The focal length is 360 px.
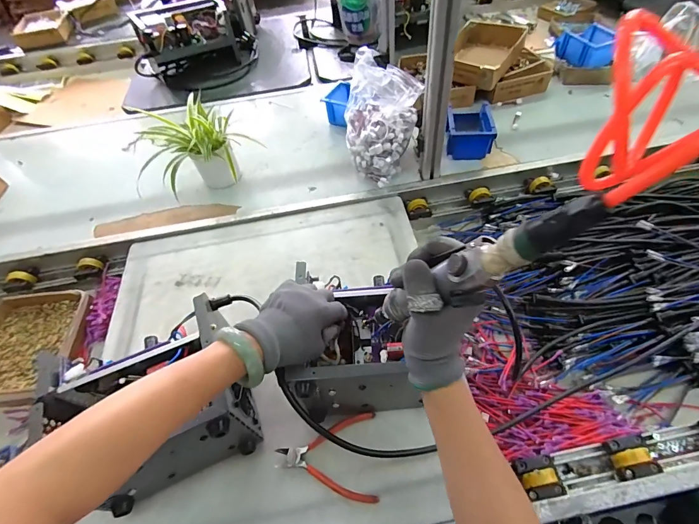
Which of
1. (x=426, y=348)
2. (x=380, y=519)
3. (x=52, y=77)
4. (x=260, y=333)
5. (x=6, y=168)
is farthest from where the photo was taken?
(x=52, y=77)

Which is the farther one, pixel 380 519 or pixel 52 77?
pixel 52 77

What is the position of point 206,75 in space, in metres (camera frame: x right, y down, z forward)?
(-0.468, -0.612, 1.216)

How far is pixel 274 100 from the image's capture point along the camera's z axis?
1.113m

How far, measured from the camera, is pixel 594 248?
2.325 ft

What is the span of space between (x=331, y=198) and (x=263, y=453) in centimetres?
52.6

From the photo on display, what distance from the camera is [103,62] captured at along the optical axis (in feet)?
4.959

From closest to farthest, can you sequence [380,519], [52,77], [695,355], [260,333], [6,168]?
[260,333] < [380,519] < [695,355] < [6,168] < [52,77]

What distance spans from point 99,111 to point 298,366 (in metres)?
1.521

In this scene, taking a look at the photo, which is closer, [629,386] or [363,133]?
[629,386]

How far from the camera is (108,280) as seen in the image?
0.800 metres

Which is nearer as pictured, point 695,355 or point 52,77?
point 695,355

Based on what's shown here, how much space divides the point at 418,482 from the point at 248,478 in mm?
234

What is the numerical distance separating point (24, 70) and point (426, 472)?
6.745 ft

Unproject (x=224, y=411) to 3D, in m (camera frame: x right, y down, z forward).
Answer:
(-0.142, 0.172, 0.412)

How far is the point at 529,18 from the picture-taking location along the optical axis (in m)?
1.458

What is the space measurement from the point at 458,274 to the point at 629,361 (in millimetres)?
501

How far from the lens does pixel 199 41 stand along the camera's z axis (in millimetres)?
1215

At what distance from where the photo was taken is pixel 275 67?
4.032ft

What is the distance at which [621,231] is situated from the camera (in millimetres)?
725

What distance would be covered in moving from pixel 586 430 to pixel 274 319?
500 mm

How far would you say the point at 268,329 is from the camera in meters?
0.389

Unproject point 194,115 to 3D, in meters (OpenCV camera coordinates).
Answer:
(-0.338, -0.321, 0.808)
